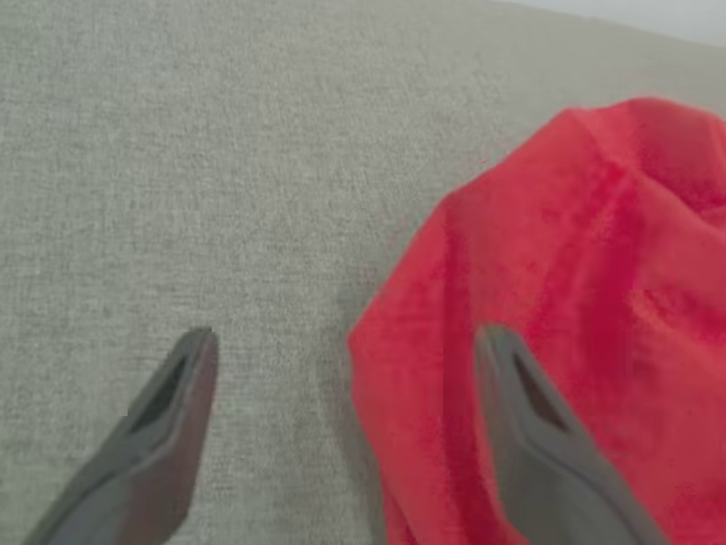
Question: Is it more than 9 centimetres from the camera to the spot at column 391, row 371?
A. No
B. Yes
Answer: B

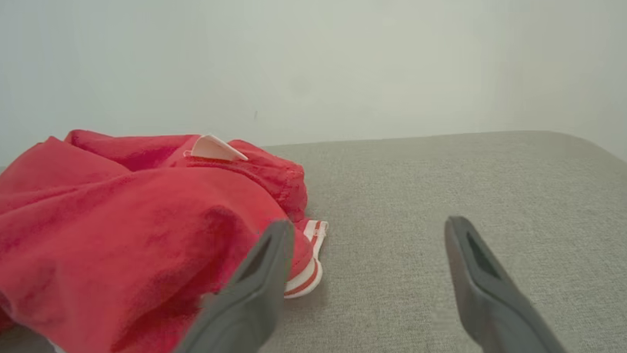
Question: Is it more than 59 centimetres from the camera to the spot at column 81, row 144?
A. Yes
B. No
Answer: B

